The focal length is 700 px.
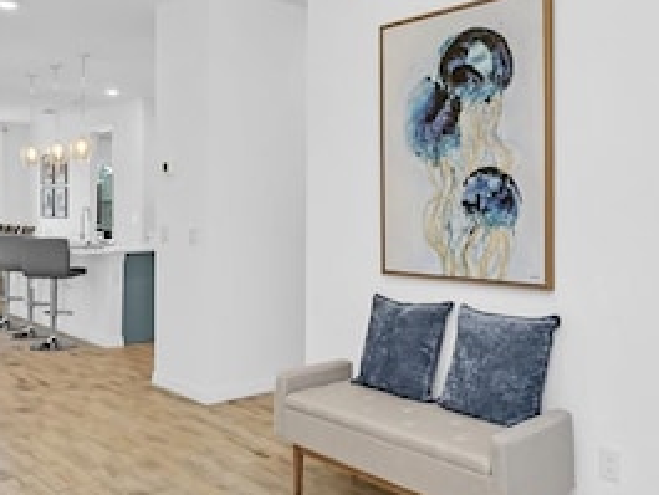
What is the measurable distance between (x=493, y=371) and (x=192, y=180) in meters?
2.76

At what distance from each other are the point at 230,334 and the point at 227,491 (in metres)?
1.59

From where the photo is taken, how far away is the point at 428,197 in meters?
3.21

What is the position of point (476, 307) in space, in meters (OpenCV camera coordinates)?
(0.65, 0.26, 3.07)

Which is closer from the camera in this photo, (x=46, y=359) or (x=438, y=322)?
(x=438, y=322)

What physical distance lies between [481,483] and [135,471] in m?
1.86

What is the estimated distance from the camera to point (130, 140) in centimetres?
964

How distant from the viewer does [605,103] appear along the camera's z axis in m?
2.60

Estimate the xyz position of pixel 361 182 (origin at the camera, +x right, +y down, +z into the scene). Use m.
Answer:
(0.17, -0.34, 3.60)

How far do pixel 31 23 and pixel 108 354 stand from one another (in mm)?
2865

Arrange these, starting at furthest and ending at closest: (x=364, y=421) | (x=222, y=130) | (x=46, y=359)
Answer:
(x=46, y=359), (x=222, y=130), (x=364, y=421)

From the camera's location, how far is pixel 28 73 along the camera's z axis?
7.76 m

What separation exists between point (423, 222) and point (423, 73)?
70cm

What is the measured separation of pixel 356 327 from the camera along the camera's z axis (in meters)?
3.65

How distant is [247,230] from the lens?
4.89 m

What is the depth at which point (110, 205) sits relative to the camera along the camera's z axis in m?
10.7

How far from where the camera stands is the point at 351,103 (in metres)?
3.63

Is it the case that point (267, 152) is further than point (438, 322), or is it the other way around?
point (267, 152)

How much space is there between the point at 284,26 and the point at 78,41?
2.32m

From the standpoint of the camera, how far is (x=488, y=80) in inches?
116

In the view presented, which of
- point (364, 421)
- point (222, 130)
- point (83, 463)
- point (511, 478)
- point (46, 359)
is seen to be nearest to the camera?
point (511, 478)

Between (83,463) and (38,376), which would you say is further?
(38,376)

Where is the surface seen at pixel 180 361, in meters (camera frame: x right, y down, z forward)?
(-1.04, 0.79, 4.97)
